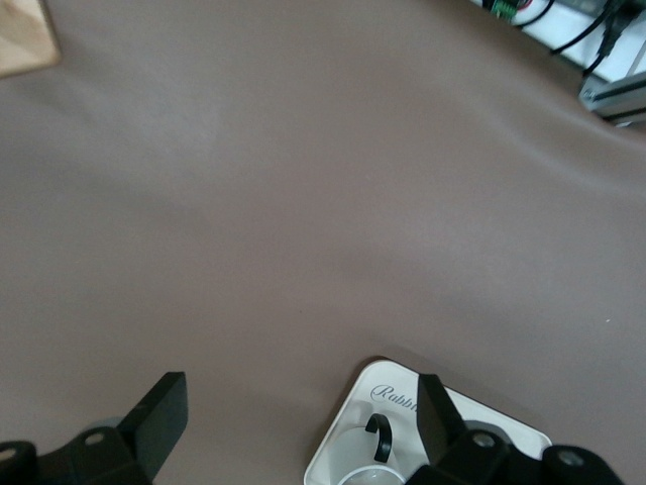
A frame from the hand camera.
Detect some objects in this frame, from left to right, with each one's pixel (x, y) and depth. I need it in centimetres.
1. white mug: [359, 456]; 46.2 cm
2. white tray: [389, 388]; 52.3 cm

